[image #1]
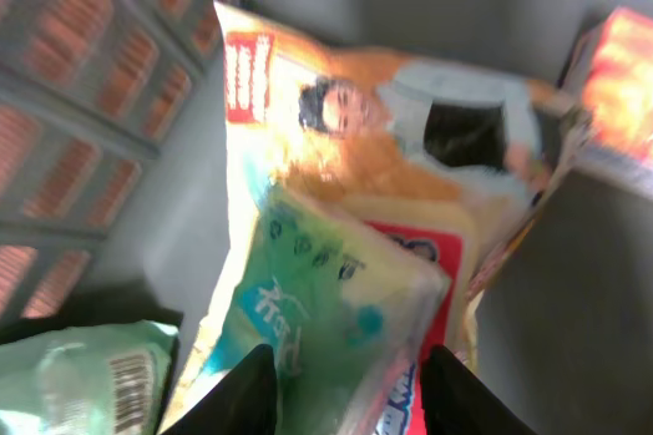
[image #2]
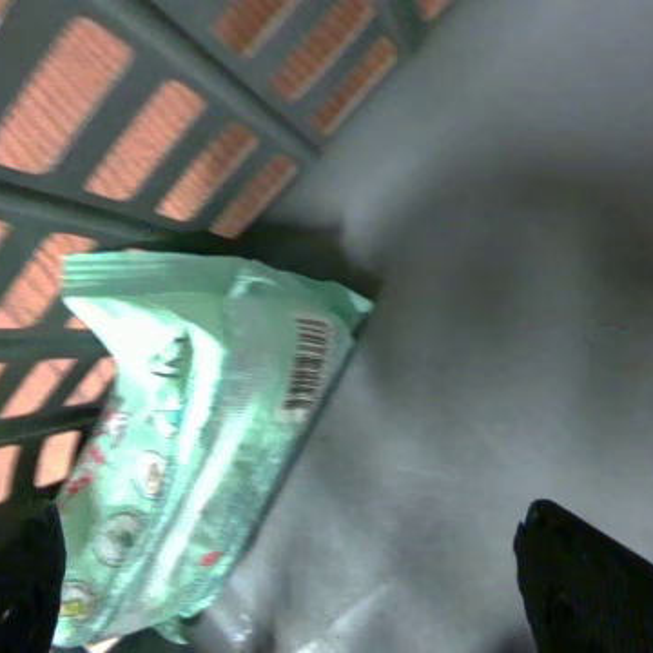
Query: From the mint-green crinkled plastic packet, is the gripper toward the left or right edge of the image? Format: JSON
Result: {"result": "right"}
